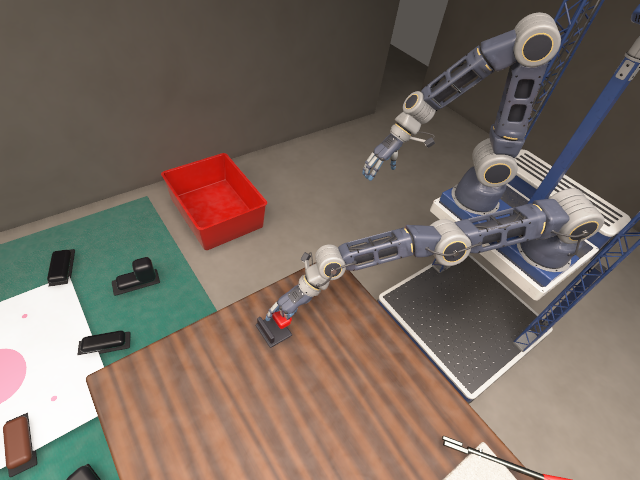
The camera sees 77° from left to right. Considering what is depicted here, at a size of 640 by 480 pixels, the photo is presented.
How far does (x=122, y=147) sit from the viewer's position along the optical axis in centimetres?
225.7

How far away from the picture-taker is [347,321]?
119.0 cm

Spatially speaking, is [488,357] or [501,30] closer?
[488,357]

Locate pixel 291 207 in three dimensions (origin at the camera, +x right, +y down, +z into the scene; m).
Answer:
(-0.180, -0.205, 2.519)

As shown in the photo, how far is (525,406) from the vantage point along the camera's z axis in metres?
1.814

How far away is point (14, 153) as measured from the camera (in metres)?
1.951

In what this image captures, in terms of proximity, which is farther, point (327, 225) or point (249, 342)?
point (327, 225)

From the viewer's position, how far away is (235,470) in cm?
90.5

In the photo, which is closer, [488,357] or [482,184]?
[482,184]

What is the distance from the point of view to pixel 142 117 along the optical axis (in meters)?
2.210

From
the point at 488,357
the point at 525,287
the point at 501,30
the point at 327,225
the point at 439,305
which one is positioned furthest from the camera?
the point at 501,30

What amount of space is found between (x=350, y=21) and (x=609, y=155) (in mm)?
1935

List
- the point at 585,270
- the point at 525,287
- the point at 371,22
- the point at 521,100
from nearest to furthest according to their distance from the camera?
the point at 521,100, the point at 525,287, the point at 585,270, the point at 371,22

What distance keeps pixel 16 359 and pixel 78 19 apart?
1.495 metres

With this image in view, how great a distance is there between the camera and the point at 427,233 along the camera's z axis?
102.8cm

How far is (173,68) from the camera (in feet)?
6.996

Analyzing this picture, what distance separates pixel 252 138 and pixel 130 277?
1280mm

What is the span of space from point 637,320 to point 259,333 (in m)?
2.203

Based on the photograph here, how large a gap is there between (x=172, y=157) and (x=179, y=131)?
18.2cm

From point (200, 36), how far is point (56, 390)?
181.0cm

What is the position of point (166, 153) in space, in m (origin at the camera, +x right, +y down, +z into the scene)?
(-0.942, -0.531, 2.449)

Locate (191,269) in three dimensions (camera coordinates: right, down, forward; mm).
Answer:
(-682, 157, 2119)

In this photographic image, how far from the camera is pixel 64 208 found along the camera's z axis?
229.5 centimetres
